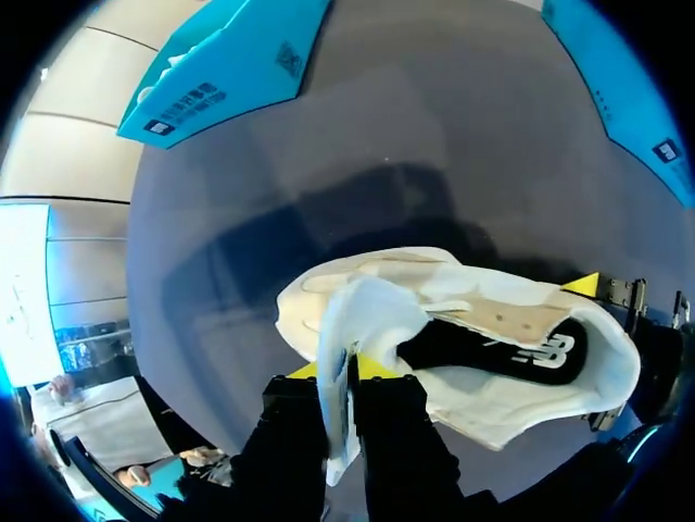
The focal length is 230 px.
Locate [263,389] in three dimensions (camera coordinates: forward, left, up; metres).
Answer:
(0.259, 0.109, -0.164)

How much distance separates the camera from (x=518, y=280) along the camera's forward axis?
126mm

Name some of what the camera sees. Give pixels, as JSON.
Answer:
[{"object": "shoe tongue", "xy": [357, 310]}]

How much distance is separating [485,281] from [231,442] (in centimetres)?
48.7

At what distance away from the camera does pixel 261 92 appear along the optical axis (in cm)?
21.0

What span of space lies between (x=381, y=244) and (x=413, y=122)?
0.126 m

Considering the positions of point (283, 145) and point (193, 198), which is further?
point (193, 198)

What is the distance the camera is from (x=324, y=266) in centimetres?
17.1

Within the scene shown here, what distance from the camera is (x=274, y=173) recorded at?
0.779ft

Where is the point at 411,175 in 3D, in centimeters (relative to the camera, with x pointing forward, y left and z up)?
(19.0, -5.9, 8.1)

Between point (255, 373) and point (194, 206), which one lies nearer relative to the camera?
point (255, 373)

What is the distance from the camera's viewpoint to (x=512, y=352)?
0.129 m

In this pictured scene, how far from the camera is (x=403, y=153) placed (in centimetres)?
19.1

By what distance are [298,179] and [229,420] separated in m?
0.396

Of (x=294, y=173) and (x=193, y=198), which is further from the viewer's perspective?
(x=193, y=198)

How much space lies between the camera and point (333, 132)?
0.696 ft

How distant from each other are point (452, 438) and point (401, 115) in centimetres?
34.6

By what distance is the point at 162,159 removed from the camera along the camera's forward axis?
1.128ft
